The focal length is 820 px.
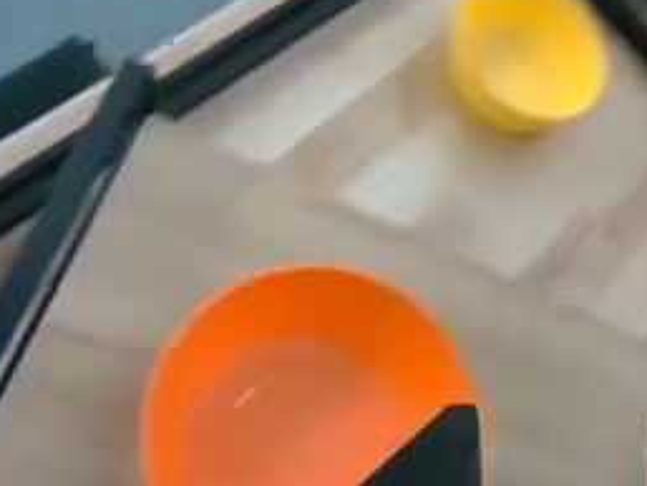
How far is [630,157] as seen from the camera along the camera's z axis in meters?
0.62

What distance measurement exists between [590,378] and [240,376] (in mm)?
173

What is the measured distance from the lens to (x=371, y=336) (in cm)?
32.8

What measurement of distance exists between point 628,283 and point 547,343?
232 mm

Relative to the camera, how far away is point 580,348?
389 mm

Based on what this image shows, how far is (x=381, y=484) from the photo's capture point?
0.08 meters

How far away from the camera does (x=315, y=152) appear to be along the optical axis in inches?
21.77

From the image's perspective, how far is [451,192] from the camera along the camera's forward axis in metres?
0.57

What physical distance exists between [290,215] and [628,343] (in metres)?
0.18

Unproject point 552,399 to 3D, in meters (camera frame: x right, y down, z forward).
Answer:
(0.109, 0.075, 0.376)

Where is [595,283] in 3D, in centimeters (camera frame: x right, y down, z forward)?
(19.9, 2.9, 57.7)

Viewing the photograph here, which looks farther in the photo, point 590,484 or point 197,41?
point 197,41

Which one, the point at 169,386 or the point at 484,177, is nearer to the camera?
the point at 169,386

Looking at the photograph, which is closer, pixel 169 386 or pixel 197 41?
pixel 169 386

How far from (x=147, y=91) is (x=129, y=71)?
16 mm

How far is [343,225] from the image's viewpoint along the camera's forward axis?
0.38 m

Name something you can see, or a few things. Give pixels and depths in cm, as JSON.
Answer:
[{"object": "orange bowl", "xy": [293, 419], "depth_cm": 32.4}]

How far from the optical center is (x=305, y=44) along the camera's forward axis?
0.58 m
